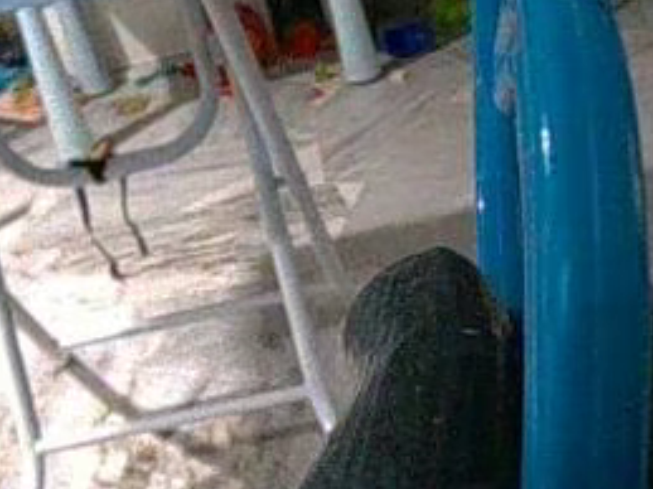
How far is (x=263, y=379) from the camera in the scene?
139.3 centimetres

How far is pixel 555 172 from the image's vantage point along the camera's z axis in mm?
60

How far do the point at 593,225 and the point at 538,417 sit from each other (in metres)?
0.012

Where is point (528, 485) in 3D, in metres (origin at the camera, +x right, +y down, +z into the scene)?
(0.012, 0.014, 0.059)

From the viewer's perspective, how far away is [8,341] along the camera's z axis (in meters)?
1.171

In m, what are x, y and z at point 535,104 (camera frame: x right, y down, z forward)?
(0.013, -0.009, 0.064)

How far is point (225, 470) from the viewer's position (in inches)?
49.64

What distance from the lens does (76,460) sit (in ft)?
4.422

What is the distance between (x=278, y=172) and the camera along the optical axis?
1.133 meters

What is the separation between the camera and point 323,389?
44.50 inches

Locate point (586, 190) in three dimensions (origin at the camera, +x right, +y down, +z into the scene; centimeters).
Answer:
(1.5, -0.3, 5.9)

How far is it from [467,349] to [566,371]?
17 millimetres

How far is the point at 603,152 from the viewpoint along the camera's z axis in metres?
0.060

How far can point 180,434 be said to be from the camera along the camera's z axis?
1.340m
